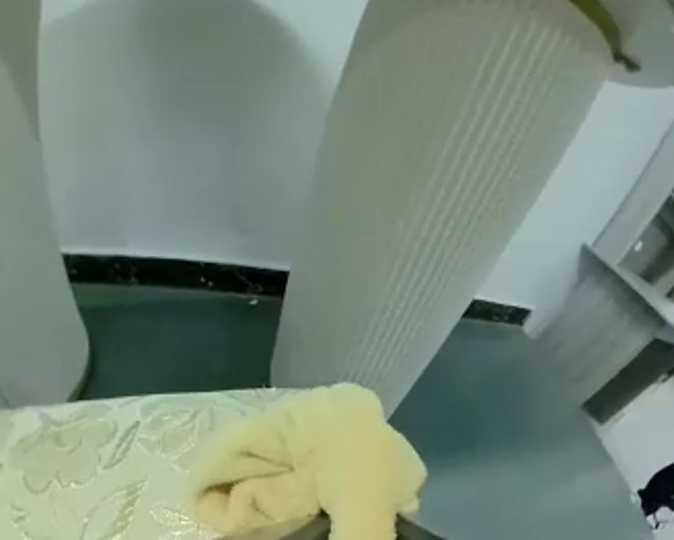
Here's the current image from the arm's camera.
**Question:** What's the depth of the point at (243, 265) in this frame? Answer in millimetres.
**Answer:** 831 mm

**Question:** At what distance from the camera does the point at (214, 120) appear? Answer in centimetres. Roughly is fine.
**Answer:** 64 cm

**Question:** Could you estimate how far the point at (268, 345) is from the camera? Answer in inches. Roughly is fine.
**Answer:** 29 in

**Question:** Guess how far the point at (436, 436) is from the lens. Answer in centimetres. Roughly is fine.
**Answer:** 61 cm

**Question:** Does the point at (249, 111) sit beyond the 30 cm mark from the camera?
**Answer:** yes

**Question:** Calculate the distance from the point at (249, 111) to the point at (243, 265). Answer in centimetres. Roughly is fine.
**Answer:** 37 cm

